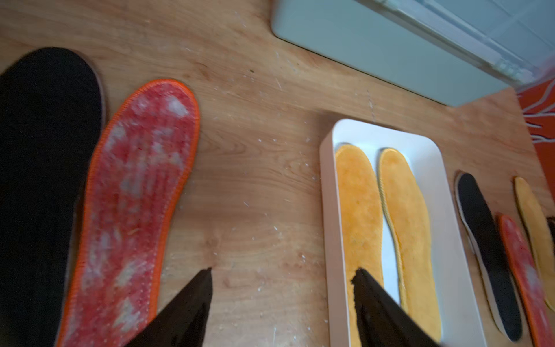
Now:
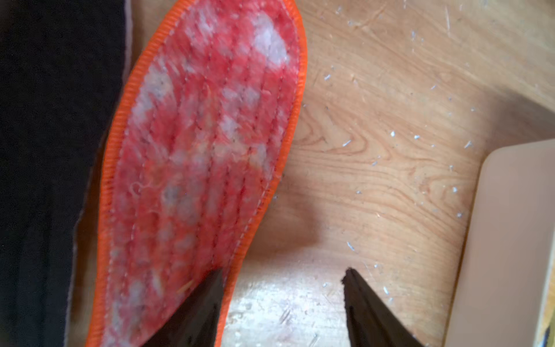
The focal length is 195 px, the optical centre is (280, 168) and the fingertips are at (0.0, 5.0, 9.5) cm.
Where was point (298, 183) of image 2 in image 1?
[207, 172]
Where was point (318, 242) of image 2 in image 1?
[224, 203]
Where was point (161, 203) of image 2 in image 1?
[120, 188]
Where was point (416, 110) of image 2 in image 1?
[271, 126]
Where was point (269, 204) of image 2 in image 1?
[184, 183]
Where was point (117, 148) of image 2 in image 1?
[96, 162]
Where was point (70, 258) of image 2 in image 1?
[71, 221]
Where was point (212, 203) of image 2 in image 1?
[149, 186]
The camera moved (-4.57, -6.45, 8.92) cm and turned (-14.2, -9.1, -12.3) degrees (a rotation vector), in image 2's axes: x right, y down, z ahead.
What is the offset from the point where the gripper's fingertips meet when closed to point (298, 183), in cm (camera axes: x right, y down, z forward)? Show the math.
In image 1: (207, 172)
Lens distortion: small
Without the rotation = (207, 172) rotated by (14.2, 9.1, 12.3) degrees = (245, 112)
Parallax in y = 112 - 183 = -71 px
Pixels from centre = 112 - 168 = -56 px
Depth = (focal length × move down - pixels from centre × move ahead) / parallax = (195 × (-6.45) - (-56) × 8.92) / (-71) = (-1257.75 - (-499.52)) / (-71) = -758.23 / (-71) = 10.7 cm
Right of the camera = (x - centre x) × depth / focal length = (298 - 280) × 10.7 / 195 = 1.0 cm
Down from the camera = (y - centre y) × depth / focal length = (183 - 168) × 10.7 / 195 = 0.8 cm
Offset = (right, down, depth) - fingertips = (1.0, 0.8, 10.7) - (0.0, 5.0, 9.5) = (1.0, -4.2, 1.2) cm
Between the fingers? no
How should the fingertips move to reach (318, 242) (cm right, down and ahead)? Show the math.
In image 1: (224, 203)
Lens distortion: small
Without the rotation = (224, 203) rotated by (14.2, 9.1, 12.3) degrees = (256, 145)
Parallax in y = 145 - 242 = -97 px
Pixels from centre = 145 - 168 = -23 px
Depth = (focal length × move down - pixels from centre × move ahead) / parallax = (195 × (-6.45) - (-23) × 8.92) / (-97) = (-1257.75 - (-205.16)) / (-97) = -1052.59 / (-97) = 10.9 cm
Right of the camera ≈ 2.2 cm
Down from the camera ≈ 3.9 cm
Offset = (right, down, depth) - fingertips = (2.2, 3.9, 10.9) - (0.0, 5.0, 9.5) = (2.2, -1.1, 1.4) cm
Between the fingers? no
